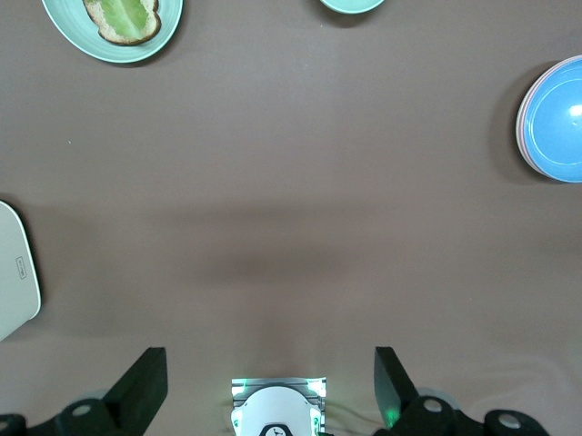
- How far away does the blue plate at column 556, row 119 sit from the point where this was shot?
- Roughly 58.8 cm.
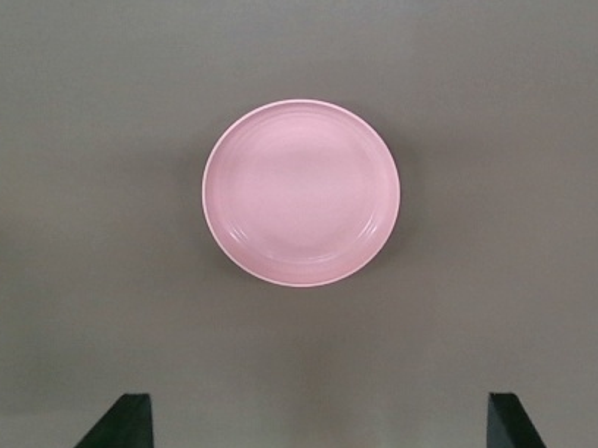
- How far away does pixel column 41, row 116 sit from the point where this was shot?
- Roughly 57.8 cm.
